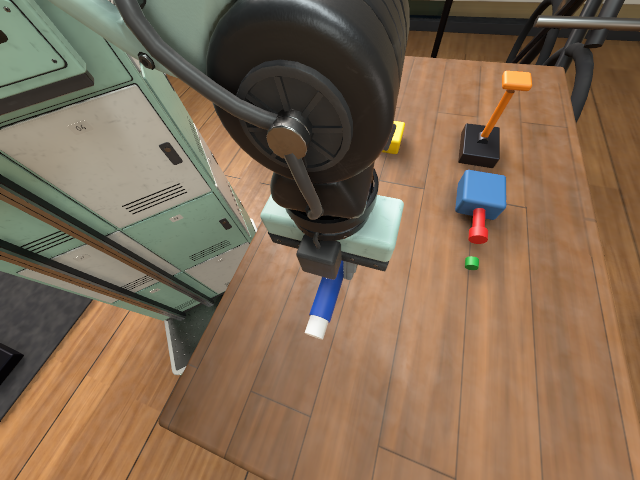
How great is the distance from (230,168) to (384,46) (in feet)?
6.569

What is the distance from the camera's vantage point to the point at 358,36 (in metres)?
0.067

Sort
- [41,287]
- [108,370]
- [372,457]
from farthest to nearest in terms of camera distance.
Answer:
[41,287]
[108,370]
[372,457]

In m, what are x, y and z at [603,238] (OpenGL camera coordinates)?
(1.574, 0.008, -1.365)

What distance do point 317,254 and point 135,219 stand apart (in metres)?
0.686

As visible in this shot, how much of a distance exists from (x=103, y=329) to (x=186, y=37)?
5.926ft

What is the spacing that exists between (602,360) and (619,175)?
189.0 centimetres

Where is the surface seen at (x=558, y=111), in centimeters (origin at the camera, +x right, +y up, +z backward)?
(73.1, 39.4, -75.4)

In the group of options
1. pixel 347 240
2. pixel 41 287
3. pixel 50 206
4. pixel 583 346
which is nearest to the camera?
pixel 347 240

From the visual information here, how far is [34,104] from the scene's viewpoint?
0.368 metres

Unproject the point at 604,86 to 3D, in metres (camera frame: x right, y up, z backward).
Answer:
(2.286, 1.233, -1.976)

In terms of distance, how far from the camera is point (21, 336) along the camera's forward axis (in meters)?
1.358

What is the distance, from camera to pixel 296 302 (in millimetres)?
536

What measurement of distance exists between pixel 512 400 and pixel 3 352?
214.5 cm

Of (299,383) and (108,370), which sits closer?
(299,383)

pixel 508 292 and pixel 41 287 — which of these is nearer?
pixel 508 292

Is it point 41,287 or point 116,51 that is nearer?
point 116,51

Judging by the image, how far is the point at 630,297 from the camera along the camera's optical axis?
1.208 m

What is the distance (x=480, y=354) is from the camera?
459 millimetres

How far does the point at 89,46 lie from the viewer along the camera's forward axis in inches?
15.12

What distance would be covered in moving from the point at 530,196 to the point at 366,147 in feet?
2.401

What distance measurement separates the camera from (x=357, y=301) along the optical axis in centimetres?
52.6

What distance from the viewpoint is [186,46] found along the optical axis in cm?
8.3
